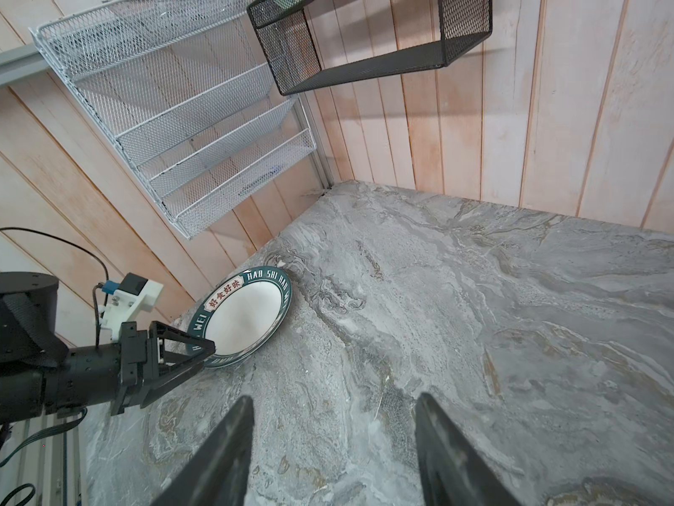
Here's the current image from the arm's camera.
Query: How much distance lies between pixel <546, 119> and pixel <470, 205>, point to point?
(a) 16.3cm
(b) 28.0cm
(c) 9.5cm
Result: a
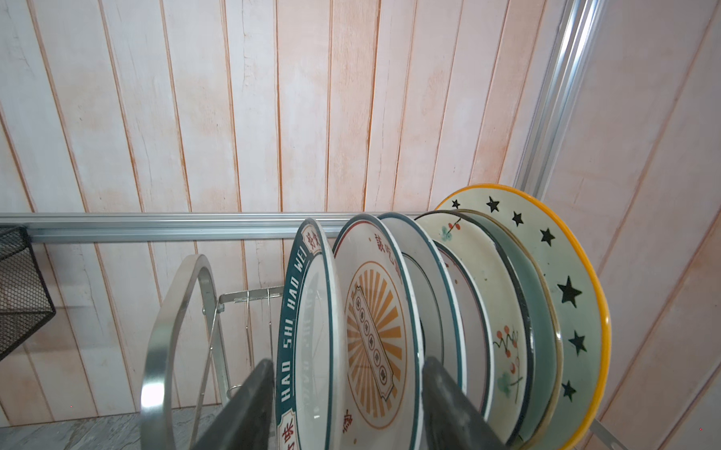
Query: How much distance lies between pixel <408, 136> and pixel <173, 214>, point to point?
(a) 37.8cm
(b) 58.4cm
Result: a
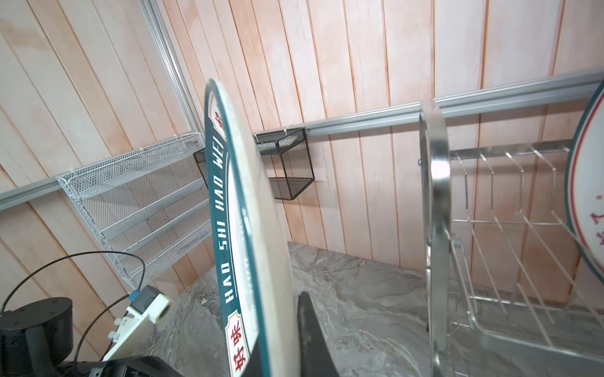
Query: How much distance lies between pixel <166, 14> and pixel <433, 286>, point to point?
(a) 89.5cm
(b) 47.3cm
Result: a
